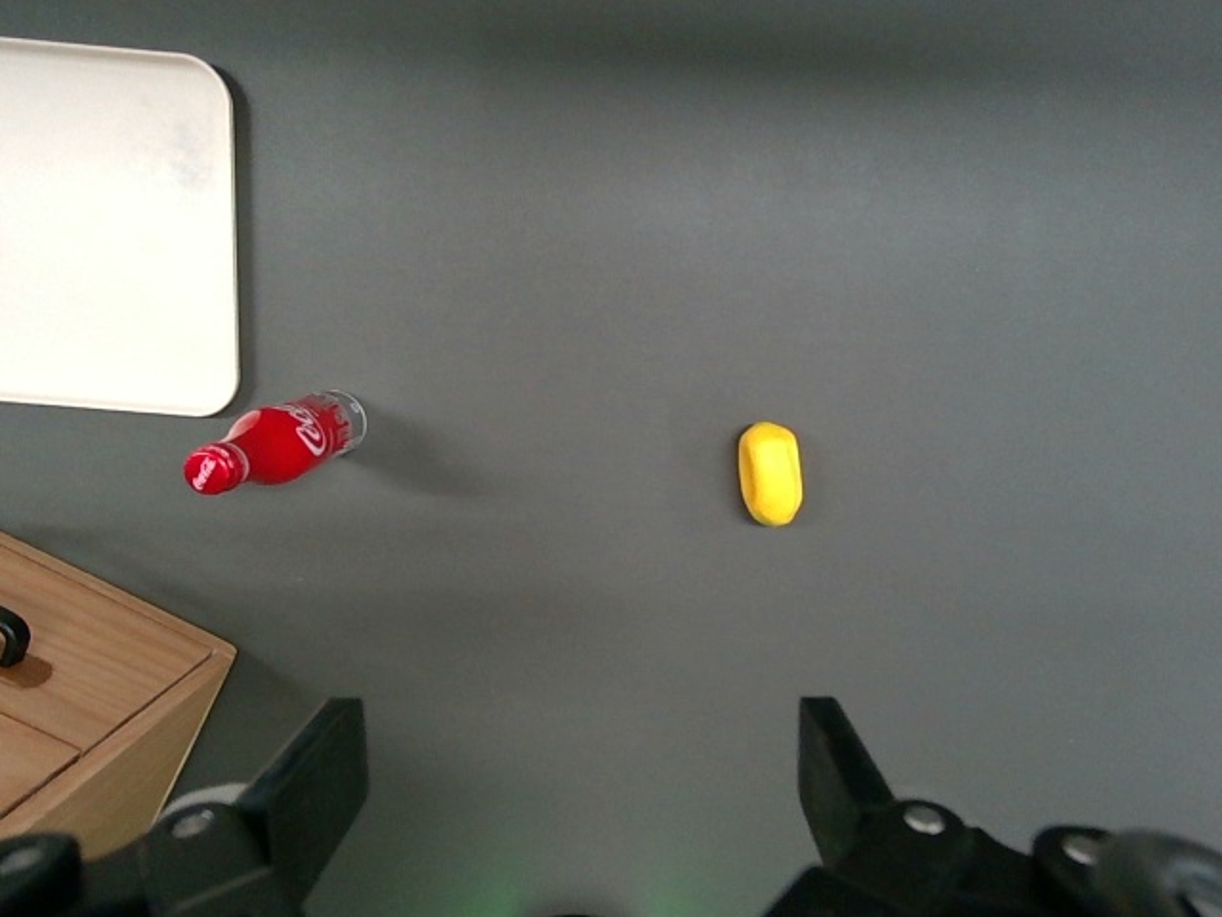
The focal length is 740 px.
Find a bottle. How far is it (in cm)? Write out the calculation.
Pixel: (273, 444)
Edge pixels: (263, 407), (285, 482)
Size in pixels = sqrt((285 - 263)**2 + (482 - 407)**2) = 78 px
Actual size ~ 5.2 cm
Distance from the camera = focal length * actual size / size in pixels = 740 * 5.2 / 78 = 49.3 cm
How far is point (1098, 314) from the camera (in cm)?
57.6
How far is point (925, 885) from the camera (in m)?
0.081
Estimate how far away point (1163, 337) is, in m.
0.579
